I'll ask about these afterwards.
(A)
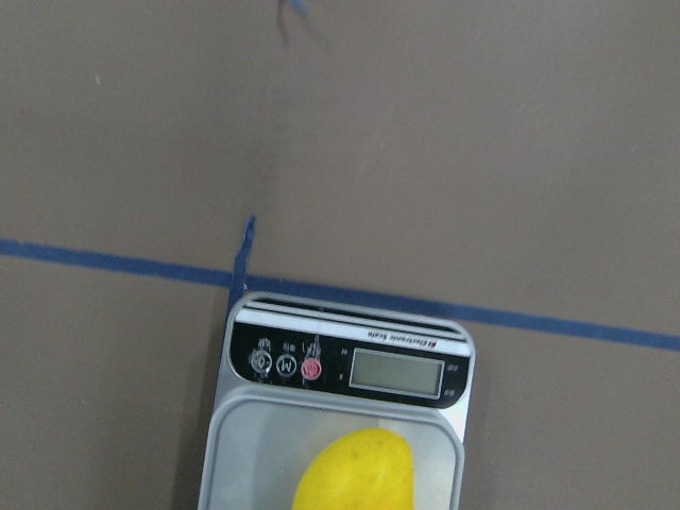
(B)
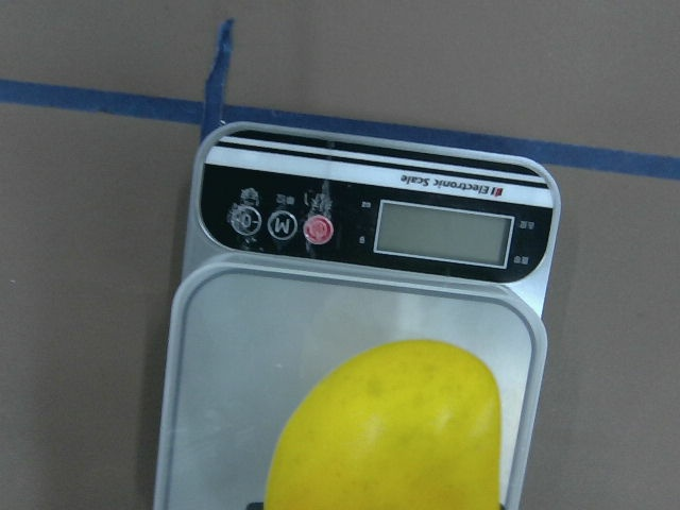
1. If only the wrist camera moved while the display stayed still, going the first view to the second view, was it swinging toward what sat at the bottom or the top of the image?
the bottom
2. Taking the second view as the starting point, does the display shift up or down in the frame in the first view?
down
